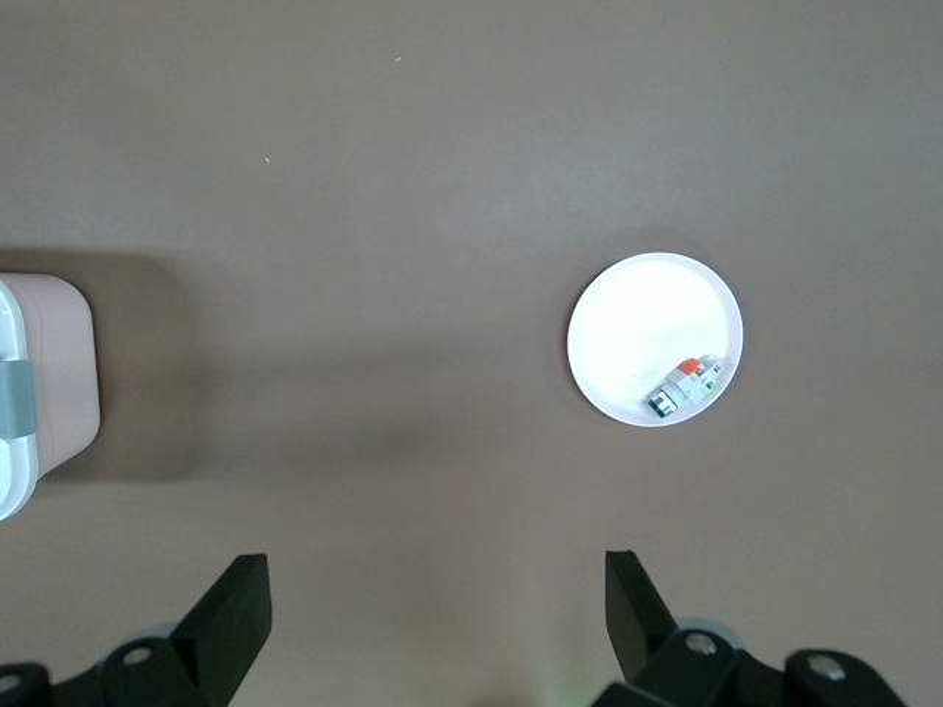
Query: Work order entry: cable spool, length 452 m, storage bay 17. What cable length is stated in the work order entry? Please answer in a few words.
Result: 452 m
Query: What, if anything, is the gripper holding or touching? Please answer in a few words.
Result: Nothing at all
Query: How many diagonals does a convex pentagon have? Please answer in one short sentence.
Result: A convex pentagon has five diagonals.
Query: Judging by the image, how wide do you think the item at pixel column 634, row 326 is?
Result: Best guess: 189 mm.
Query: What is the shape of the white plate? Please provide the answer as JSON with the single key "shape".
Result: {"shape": "round"}
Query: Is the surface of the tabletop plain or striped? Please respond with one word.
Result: Plain
